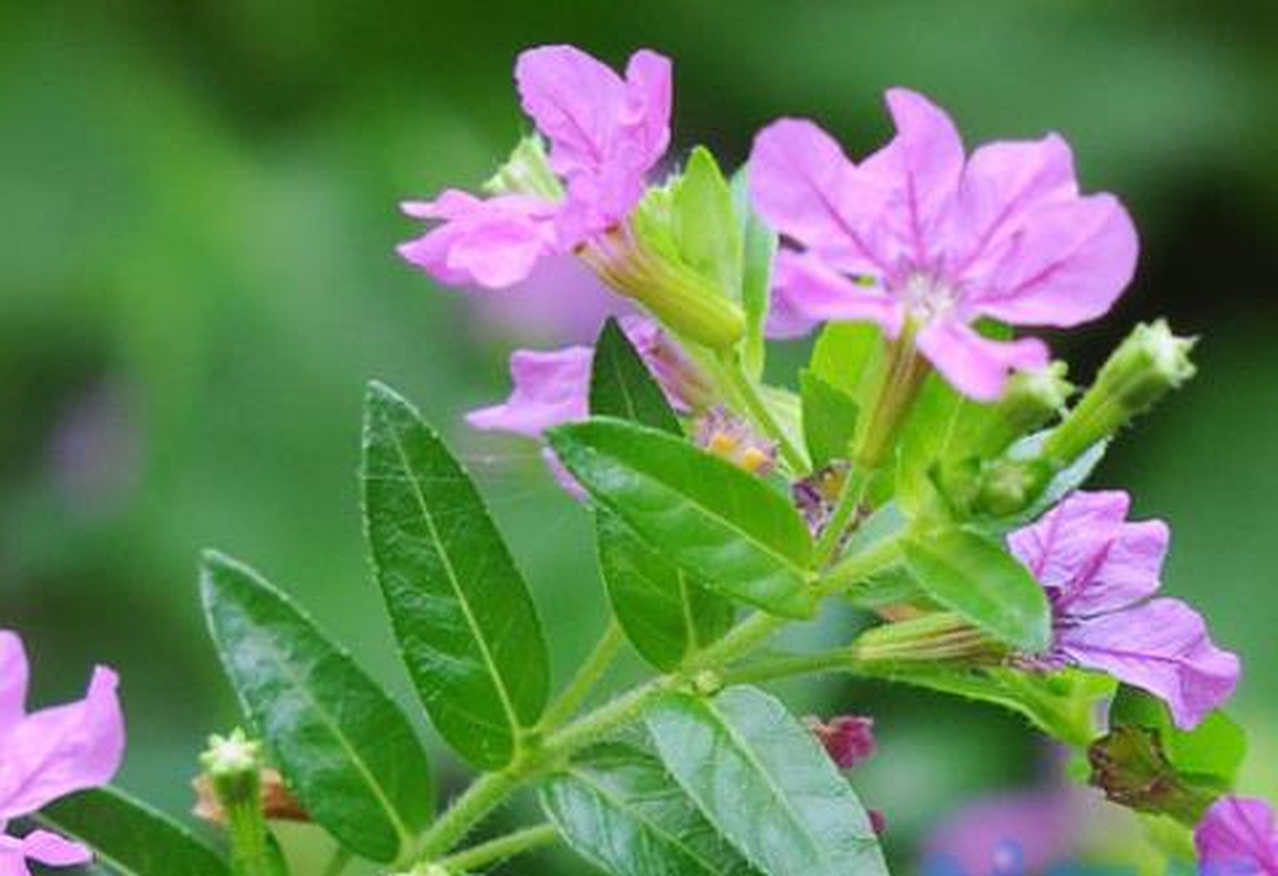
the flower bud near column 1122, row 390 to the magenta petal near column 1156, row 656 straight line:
1.2 centimetres
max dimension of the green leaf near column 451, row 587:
1.6 centimetres
